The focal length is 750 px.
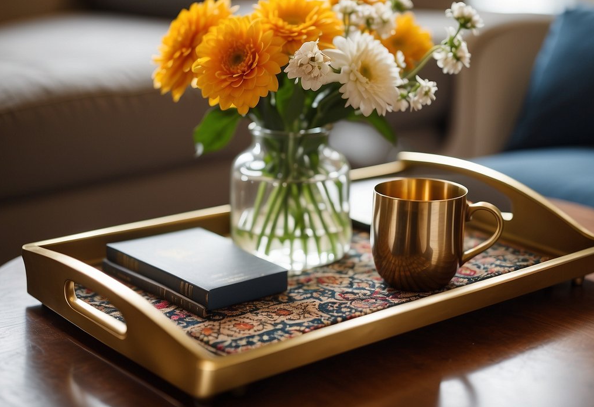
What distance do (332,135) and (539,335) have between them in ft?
5.07

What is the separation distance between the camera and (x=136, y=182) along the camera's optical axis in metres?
1.59

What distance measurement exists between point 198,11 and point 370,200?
389 mm

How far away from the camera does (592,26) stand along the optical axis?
1.63 metres

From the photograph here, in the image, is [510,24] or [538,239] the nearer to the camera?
[538,239]

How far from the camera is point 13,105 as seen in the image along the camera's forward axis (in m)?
1.38

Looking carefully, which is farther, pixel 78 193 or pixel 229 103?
pixel 78 193

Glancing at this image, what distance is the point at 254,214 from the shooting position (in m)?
0.87

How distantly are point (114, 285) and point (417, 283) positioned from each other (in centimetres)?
29

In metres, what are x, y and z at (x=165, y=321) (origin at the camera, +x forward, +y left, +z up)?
(0.60, 0.11, -0.10)

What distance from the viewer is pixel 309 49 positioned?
702mm

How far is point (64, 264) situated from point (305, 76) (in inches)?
11.5

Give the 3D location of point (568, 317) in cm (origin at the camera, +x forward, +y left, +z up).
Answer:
(74, -27, -11)

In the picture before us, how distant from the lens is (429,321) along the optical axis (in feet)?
2.27

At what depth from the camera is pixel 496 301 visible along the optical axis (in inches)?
29.3

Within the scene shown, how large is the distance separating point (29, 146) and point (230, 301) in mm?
828

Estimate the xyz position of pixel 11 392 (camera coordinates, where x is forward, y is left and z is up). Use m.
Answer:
(0.59, 0.23, -0.15)

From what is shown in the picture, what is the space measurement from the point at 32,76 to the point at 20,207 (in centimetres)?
27

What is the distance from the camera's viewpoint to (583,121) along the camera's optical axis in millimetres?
1590

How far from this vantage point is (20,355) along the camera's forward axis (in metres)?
0.66

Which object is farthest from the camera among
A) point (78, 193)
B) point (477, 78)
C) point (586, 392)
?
point (477, 78)

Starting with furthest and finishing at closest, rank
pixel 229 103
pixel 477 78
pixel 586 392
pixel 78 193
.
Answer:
pixel 477 78 → pixel 78 193 → pixel 229 103 → pixel 586 392

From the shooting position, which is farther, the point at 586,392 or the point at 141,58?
the point at 141,58
